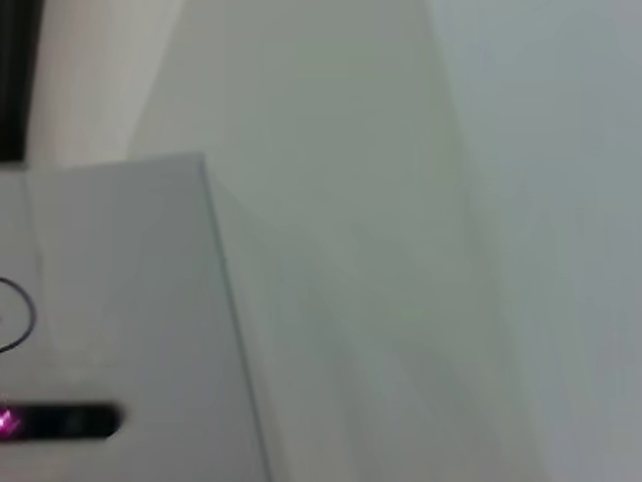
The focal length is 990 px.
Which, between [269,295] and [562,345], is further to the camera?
[269,295]

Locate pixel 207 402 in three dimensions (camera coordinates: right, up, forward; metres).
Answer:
(-0.232, -0.331, 2.067)

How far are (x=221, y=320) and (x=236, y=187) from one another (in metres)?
0.326

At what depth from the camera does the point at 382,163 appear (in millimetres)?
1261

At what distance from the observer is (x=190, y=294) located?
7.105 feet

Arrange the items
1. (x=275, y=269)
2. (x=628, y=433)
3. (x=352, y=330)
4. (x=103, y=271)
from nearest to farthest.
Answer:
1. (x=628, y=433)
2. (x=352, y=330)
3. (x=275, y=269)
4. (x=103, y=271)

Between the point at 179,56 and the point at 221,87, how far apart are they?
1.234 ft

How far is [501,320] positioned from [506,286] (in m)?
0.064

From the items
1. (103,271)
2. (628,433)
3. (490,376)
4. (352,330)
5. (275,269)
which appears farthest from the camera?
(103,271)

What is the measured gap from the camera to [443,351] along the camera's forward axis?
1.148m

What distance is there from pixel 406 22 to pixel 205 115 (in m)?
1.070

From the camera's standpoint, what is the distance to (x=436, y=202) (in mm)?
1114

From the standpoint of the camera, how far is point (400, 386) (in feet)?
4.216

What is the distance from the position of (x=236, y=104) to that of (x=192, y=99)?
1.265 ft

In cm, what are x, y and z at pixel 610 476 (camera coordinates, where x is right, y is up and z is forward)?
(24.1, -19.7, 81.6)

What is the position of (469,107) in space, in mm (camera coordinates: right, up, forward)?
(150, 136, 998)

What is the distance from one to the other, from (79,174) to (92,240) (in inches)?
7.18

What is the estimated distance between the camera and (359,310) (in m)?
1.403

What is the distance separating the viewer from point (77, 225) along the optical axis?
2.282 m

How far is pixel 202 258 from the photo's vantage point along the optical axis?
2.203 metres

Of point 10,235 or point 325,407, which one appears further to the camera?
point 10,235

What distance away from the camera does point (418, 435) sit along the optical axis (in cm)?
125.0

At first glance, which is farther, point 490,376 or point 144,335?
point 144,335
